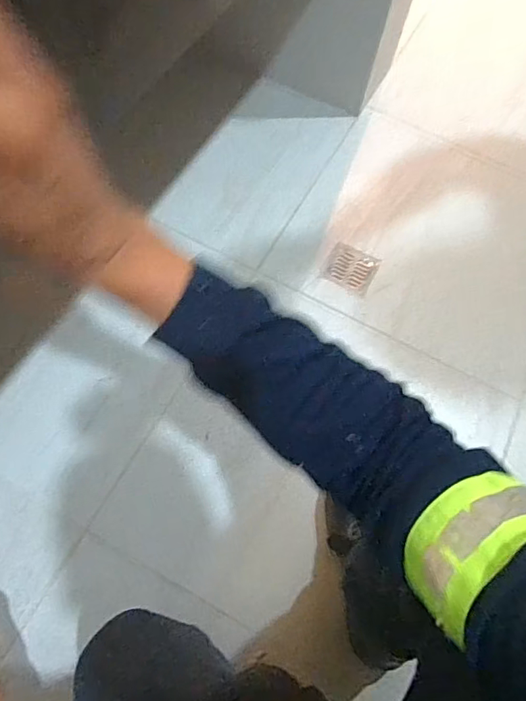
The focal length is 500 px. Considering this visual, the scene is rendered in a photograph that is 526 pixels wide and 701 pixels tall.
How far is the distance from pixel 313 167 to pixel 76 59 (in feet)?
1.893

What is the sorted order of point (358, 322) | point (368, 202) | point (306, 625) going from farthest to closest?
point (368, 202), point (358, 322), point (306, 625)

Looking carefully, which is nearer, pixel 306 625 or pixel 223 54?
pixel 306 625

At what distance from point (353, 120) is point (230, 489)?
3.289 feet

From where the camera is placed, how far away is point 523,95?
56.49 inches

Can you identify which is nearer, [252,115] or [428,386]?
[428,386]

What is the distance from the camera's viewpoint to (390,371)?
103.6 cm

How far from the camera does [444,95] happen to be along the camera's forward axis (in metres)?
1.567

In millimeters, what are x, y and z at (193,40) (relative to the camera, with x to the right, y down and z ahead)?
(-158, -704, 1133)

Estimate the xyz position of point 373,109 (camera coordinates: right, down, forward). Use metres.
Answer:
(0.303, -0.659, 1.363)

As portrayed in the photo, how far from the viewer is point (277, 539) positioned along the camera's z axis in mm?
870

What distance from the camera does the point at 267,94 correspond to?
126.9cm

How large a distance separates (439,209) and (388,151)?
196mm

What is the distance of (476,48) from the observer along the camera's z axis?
1841 millimetres

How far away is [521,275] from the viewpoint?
46.63 inches

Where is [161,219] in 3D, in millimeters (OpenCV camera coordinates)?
(-236, -304, 1156)

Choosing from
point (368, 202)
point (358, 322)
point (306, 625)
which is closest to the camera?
point (306, 625)

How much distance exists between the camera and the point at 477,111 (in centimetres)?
143.5

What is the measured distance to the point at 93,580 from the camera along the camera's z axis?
0.820 metres

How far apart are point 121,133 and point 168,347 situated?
105.7cm

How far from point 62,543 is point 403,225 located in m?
0.986

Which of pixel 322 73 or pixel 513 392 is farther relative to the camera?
pixel 322 73

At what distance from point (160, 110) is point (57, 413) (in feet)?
2.516
